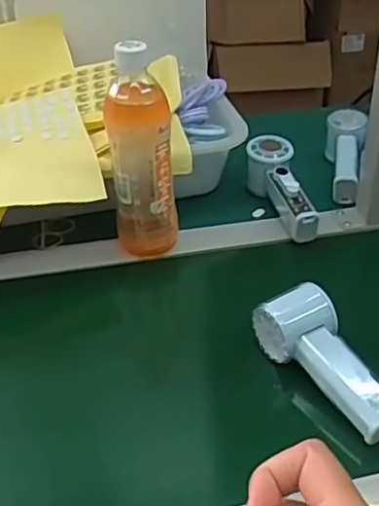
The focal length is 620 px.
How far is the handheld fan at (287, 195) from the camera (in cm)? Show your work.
Opposite edges: (259, 135), (298, 243)
Real size ~ 13.7 cm
Size in the image = sqrt((298 - 259)**2 + (243 - 135)**2) = 115 px
Depth = focal length * real size / size in the image = 620 * 13.7 / 115 = 73.9 cm
